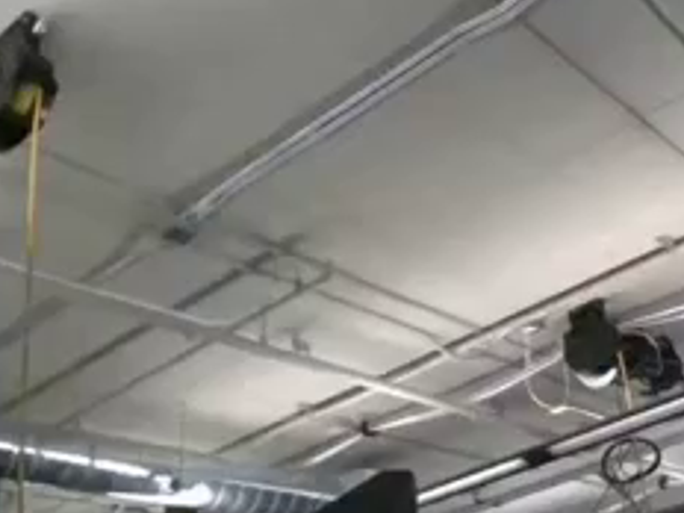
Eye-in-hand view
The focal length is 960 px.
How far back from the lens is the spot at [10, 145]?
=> 250.8 cm
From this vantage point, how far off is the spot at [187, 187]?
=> 304.2 cm
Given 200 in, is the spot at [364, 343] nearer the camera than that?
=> yep
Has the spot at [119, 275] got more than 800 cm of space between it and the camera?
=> nope
